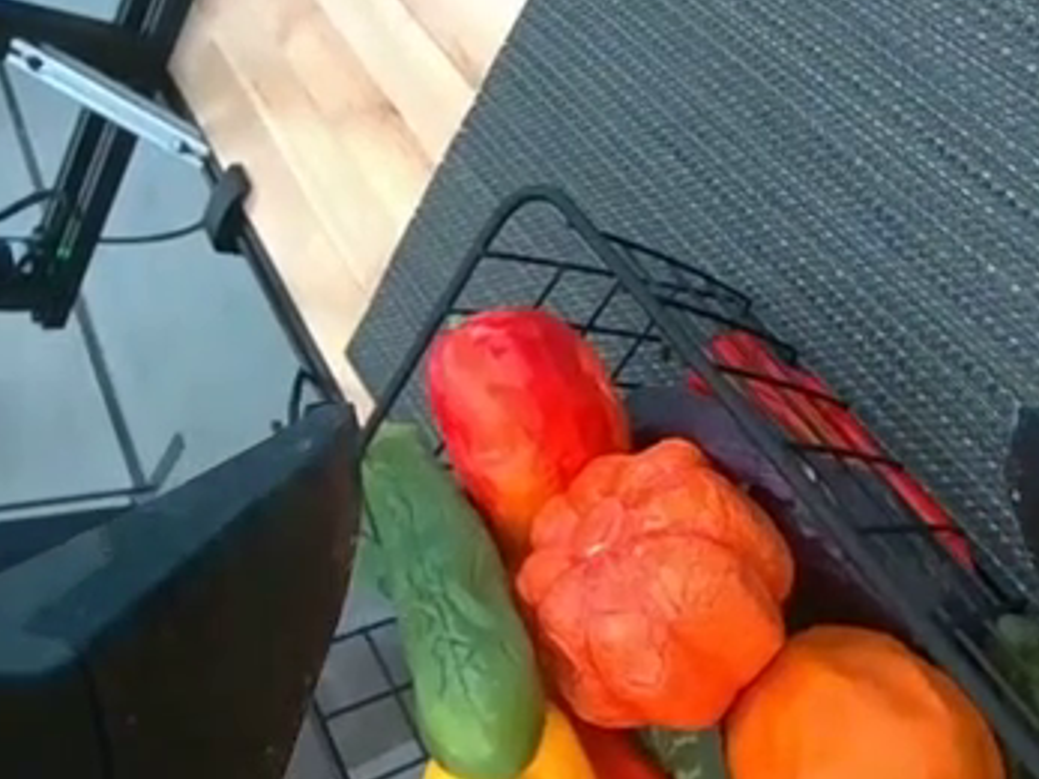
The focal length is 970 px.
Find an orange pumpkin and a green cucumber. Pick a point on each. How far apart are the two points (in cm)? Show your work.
Orange pumpkin: pixel (654, 579), depth ≈ 25.5 cm
Green cucumber: pixel (441, 567), depth ≈ 27.8 cm
Gap across the image ≈ 6.0 cm
Depth gap = 27.8 - 25.5 = 2.3 cm
Total distance = √(gap across the image² + depth gap²) = √(6.0² + 2.3²) = 6.4 cm
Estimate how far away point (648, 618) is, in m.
0.251
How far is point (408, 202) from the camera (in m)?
0.541
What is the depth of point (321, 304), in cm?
59.4
